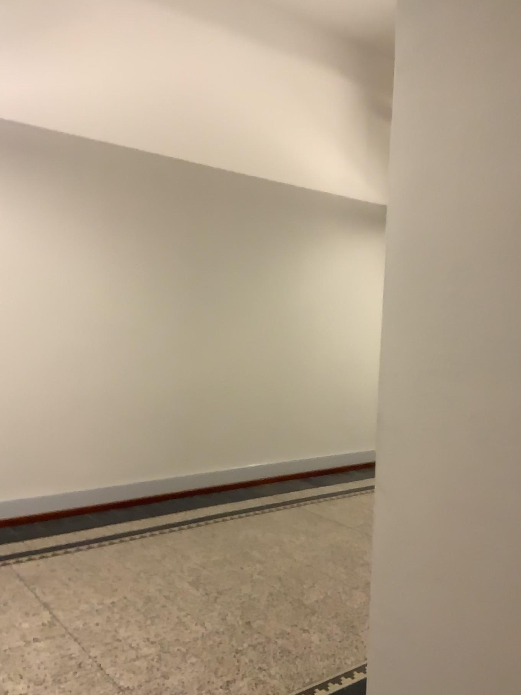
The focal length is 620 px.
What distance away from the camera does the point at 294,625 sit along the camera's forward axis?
321 centimetres

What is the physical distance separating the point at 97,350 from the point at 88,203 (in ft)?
3.84

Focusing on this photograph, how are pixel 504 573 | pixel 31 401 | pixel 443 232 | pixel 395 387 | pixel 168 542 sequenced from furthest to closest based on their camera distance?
pixel 31 401 > pixel 168 542 > pixel 395 387 > pixel 443 232 > pixel 504 573

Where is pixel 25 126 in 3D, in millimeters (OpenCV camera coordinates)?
(-1743, -1641, 4557)

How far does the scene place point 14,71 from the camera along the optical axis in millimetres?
4470

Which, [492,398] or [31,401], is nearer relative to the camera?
[492,398]

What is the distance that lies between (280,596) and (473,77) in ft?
9.47

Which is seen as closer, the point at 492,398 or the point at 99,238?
the point at 492,398

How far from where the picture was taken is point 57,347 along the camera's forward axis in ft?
15.7

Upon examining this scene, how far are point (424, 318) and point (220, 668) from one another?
76.7 inches

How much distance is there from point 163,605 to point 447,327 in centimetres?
242

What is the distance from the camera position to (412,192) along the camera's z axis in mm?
1830

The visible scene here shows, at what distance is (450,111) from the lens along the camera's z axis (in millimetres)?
1725

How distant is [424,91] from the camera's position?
1.81 metres

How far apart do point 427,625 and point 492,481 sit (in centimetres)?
49

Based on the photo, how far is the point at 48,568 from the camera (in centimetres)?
378

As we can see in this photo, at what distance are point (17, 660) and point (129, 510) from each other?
2155 mm

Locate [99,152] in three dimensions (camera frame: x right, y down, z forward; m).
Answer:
(-1.29, -1.58, 4.96)

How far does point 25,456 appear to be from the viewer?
15.4ft

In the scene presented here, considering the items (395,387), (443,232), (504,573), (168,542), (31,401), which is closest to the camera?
(504,573)

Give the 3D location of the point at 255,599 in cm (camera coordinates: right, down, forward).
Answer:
(-3, 141, 348)

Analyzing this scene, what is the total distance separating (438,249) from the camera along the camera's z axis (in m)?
1.76

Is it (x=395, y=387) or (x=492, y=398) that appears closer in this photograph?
(x=492, y=398)
